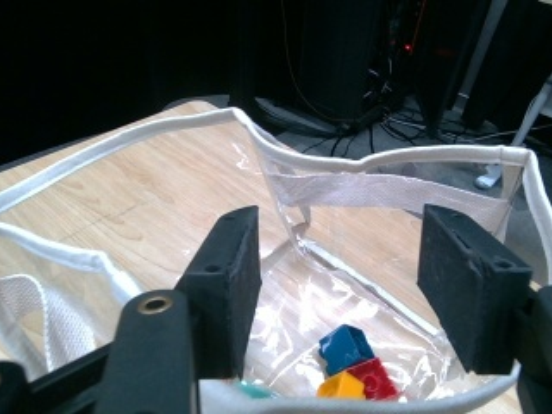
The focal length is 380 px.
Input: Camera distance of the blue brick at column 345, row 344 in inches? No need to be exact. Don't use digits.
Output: twelve inches
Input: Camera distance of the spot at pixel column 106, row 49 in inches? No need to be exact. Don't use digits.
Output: fifty-three inches
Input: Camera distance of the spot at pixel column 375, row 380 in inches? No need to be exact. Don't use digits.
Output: eleven inches
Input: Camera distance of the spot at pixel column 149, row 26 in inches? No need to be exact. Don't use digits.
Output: fifty-four inches
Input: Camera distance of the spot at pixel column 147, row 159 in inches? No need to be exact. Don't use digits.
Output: twenty inches
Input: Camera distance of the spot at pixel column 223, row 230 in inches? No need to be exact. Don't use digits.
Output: four inches
